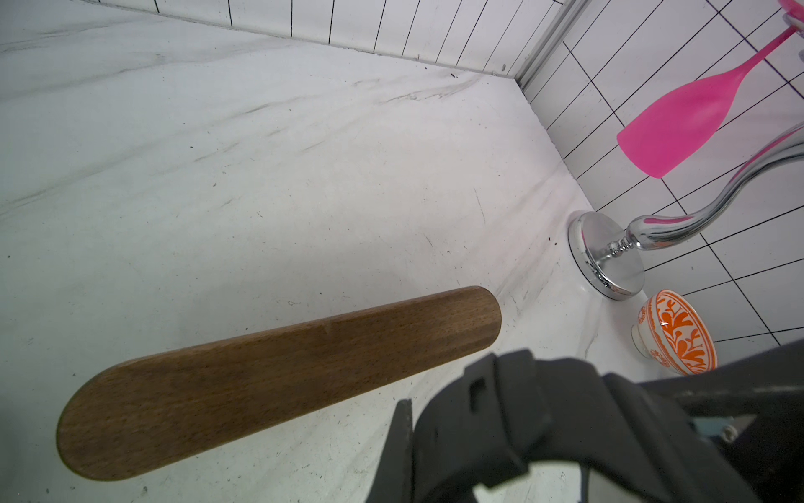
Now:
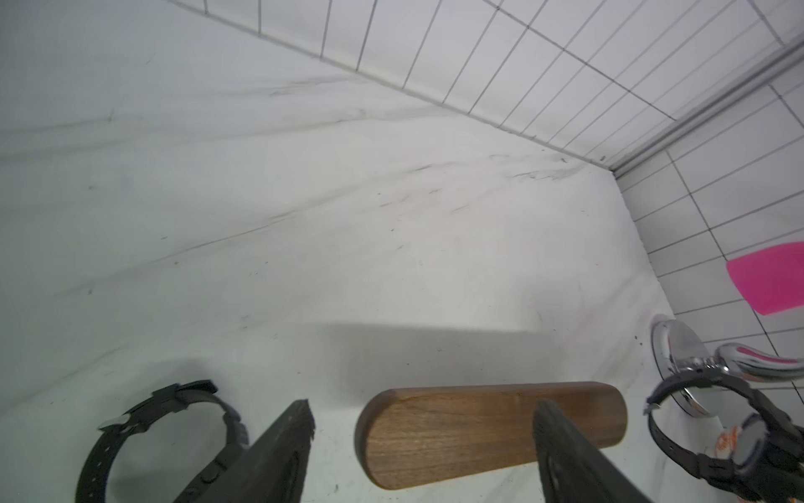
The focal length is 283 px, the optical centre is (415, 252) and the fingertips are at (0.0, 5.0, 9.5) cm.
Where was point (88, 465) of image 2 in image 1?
out of view
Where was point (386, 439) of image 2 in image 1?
[97, 421]
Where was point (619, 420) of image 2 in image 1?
[489, 319]
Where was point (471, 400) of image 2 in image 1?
[251, 343]
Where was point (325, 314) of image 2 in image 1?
[111, 299]
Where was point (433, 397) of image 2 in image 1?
[181, 353]
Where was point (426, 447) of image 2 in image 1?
[176, 414]
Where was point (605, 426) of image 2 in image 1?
[469, 330]
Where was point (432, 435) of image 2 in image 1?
[186, 397]
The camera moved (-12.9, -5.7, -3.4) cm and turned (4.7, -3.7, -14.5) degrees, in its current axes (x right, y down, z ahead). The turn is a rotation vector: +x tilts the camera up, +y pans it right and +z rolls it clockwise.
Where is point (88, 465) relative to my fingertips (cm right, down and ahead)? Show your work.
Match in image 1: out of view, so can't triangulate
Depth ≈ 15.1 cm
Right of the camera ≈ -17.6 cm
Down from the camera ≈ 10.6 cm
Offset = (right, down, depth) - fingertips = (-17.6, 10.6, 15.1) - (0.0, 5.0, 9.5) = (-17.6, 5.6, 5.6) cm
Between the fingers? no
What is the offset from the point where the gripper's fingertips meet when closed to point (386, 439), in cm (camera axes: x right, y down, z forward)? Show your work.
Match in image 1: (97, 421)
Lens distortion: small
Without the rotation = (97, 421) rotated by (-4.7, 3.7, 14.5) degrees = (91, 358)
Parallax in x = 91 - 386 = -295 px
Pixels from centre = 91 - 415 = -324 px
Depth = (focal length × move right - pixels from centre × move ahead) / parallax = (283 × (-12.9) - (-324) × (-3.4)) / (-295) = (-3650.7 - 1101.6) / (-295) = -4752.3 / (-295) = 16.1 cm
Right of the camera ≈ -1.7 cm
Down from the camera ≈ 10.0 cm
Offset = (right, down, depth) - fingertips = (-1.7, 10.0, 16.1) - (0.0, 5.0, 9.5) = (-1.7, 5.0, 6.6) cm
Between the fingers? no
